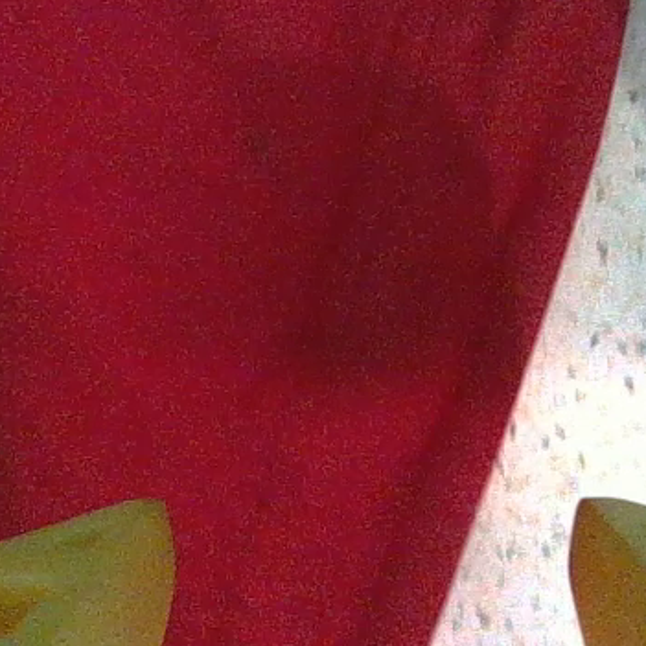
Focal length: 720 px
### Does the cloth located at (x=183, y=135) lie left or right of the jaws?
Going by the photo, left.

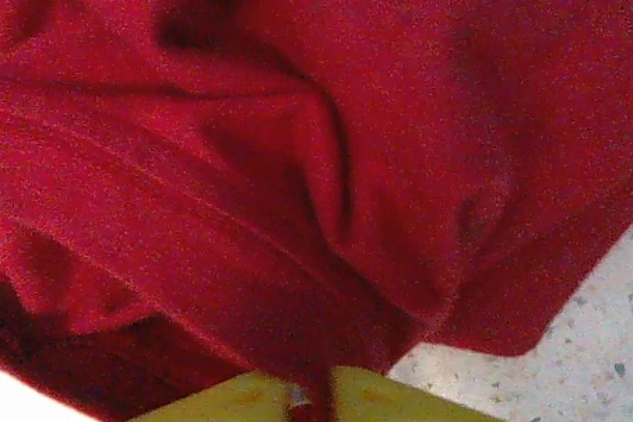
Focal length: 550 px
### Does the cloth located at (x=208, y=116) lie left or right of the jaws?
Going by the photo, left.

